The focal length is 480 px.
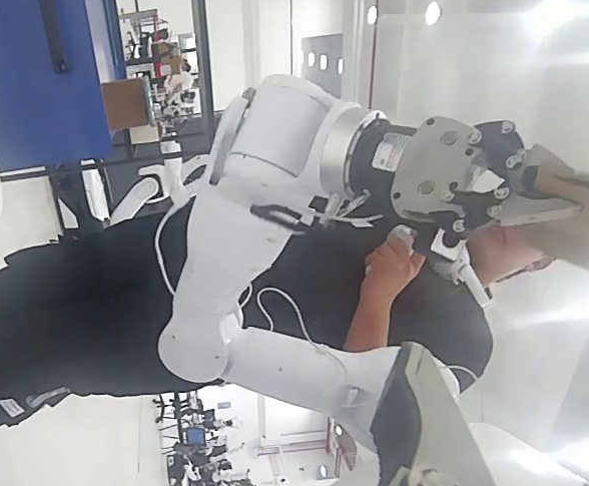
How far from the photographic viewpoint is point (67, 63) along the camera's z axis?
28.16 inches

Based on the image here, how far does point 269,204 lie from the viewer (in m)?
0.47

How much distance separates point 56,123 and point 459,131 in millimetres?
601

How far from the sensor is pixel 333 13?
7.67 meters

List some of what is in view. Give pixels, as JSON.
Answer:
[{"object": "person", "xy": [419, 297]}]

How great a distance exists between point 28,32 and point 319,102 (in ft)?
1.65

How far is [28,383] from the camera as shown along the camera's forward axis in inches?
33.93

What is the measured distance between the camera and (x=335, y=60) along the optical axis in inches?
306.12

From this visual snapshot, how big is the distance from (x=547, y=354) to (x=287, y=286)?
16.385 ft

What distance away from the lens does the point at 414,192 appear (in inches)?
15.65

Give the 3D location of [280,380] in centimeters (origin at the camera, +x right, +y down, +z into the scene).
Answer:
(-1.5, 18.9, 66.5)

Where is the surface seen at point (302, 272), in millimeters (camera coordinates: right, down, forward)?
(13, 50, 857)

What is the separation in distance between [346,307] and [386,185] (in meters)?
0.47

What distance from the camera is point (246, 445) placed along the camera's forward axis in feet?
20.44

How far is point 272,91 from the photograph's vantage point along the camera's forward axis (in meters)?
0.45
